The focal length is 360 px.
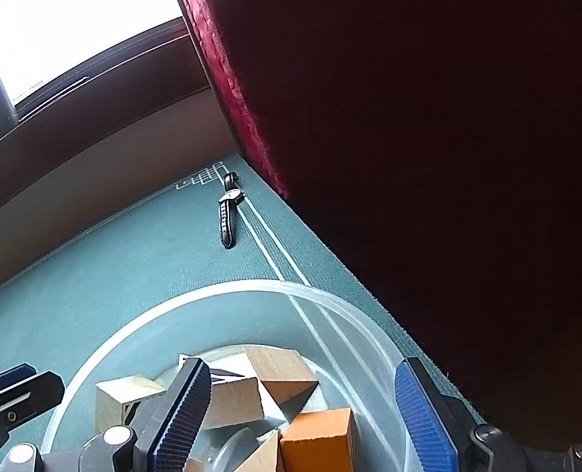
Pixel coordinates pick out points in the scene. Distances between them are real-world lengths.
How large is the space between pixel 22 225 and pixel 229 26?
1.783 feet

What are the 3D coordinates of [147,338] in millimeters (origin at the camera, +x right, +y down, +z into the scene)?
(-103, 71, 233)

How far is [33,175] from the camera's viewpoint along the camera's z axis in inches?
21.38

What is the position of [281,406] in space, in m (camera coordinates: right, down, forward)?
(-0.006, 0.096, 0.186)

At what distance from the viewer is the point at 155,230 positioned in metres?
0.45

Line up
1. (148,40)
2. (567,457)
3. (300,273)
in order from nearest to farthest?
(567,457) → (300,273) → (148,40)

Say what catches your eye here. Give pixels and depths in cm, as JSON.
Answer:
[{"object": "orange block", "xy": [320, 459], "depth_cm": 13.3}]

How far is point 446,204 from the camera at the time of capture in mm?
516

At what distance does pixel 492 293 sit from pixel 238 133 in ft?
1.89

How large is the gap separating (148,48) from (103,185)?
0.908ft

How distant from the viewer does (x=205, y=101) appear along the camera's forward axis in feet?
1.98

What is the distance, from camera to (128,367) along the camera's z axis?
22.4 cm

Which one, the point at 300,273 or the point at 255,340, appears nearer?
the point at 255,340

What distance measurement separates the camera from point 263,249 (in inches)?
12.93

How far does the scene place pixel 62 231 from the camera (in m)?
0.59

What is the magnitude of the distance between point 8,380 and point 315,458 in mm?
176

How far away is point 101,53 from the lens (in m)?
0.61

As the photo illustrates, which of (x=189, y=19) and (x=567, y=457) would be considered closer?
(x=567, y=457)
